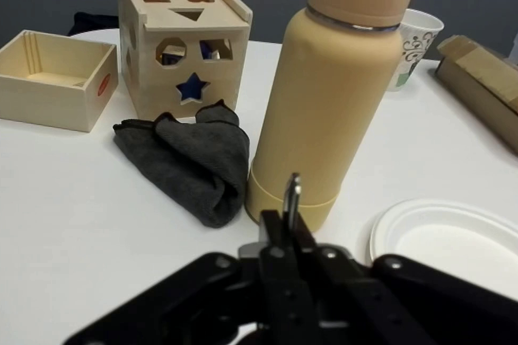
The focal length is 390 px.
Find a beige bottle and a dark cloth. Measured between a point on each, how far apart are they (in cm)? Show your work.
Beige bottle: at (342, 44), depth ≈ 27.3 cm
Dark cloth: at (189, 155), depth ≈ 42.4 cm
Offset in the image plane ≈ 13.1 cm
Depth offset = 42.4 - 27.3 = 15.1 cm
Distance = sqrt(offset in the image plane^2 + depth offset^2) = sqrt(13.1^2 + 15.1^2) = 20.0 cm
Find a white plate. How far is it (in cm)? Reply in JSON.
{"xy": [448, 235], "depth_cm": 43.4}
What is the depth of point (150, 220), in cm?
39.8
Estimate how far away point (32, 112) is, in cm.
47.6
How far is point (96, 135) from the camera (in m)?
0.486
